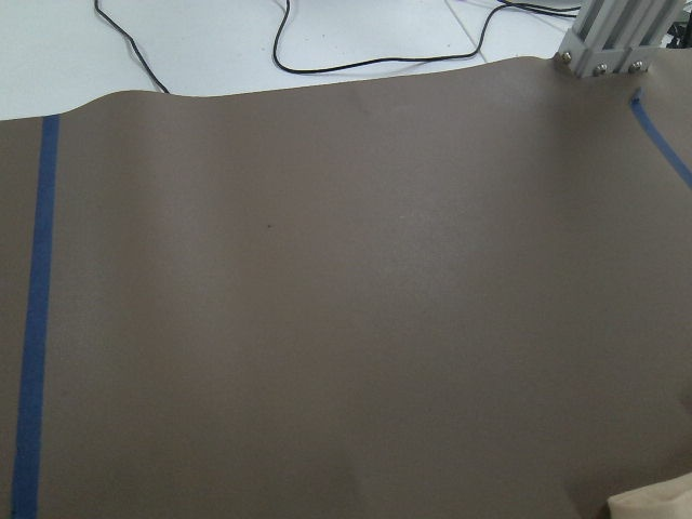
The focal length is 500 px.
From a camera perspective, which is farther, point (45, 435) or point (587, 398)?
point (587, 398)

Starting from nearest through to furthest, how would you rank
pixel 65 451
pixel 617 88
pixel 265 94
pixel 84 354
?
pixel 65 451, pixel 84 354, pixel 265 94, pixel 617 88

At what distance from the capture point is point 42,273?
258mm

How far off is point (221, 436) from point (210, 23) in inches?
19.93

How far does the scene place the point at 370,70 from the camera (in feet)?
1.80

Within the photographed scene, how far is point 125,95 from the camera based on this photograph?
0.33 m

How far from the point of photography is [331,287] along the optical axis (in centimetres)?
26.7

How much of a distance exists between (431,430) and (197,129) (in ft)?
0.76

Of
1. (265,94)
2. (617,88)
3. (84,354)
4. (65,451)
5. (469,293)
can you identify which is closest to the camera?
(65,451)

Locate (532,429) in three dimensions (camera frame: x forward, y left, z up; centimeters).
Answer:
(23.1, -8.6, -7.7)

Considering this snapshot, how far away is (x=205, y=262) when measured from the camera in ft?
0.88

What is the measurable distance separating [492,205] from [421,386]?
0.13 meters

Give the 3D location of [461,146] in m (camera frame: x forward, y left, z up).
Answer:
(0.334, -0.076, 0.077)

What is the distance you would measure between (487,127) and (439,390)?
19.5 cm

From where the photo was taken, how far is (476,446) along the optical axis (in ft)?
0.74

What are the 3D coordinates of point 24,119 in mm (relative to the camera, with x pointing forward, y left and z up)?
(319, 205, 91)

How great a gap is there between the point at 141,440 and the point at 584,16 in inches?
15.24

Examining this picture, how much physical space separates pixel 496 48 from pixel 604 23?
26.4 centimetres

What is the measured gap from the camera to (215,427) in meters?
0.22

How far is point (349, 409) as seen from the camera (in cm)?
23.1

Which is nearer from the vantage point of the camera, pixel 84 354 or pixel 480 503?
pixel 480 503

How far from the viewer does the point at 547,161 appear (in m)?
0.33

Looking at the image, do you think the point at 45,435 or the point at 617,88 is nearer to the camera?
the point at 45,435
